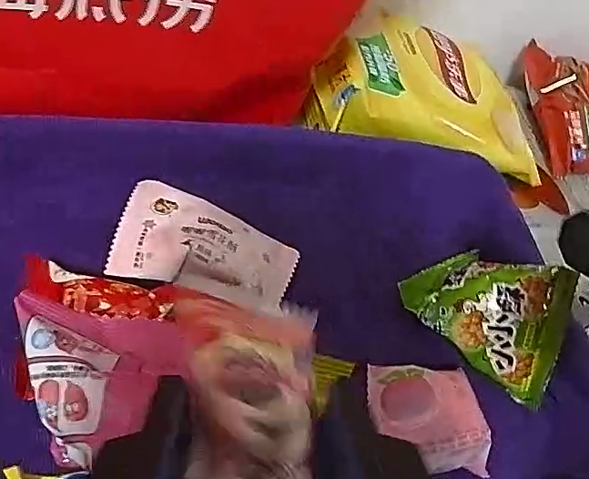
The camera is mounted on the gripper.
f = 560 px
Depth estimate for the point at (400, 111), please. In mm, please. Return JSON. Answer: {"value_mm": 308}
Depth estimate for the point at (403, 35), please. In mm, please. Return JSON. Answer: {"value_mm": 341}
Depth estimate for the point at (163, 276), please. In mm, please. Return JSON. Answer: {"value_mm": 213}
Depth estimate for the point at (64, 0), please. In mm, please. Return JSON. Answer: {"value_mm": 182}
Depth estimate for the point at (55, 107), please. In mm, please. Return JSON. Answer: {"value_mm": 219}
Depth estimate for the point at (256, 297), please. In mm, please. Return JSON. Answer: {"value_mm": 227}
